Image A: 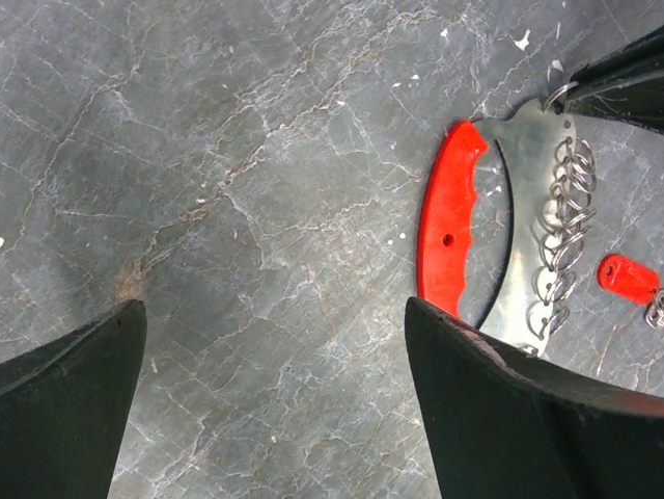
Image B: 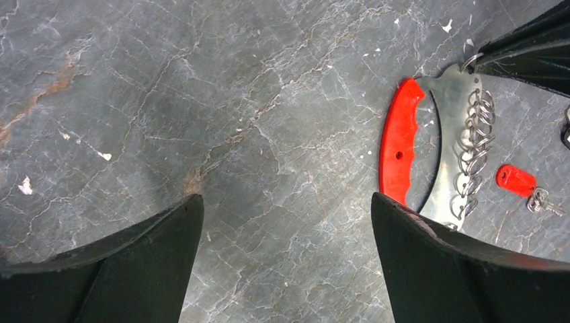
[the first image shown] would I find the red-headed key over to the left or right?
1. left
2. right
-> 2.
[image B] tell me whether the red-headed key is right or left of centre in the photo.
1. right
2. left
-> 1.
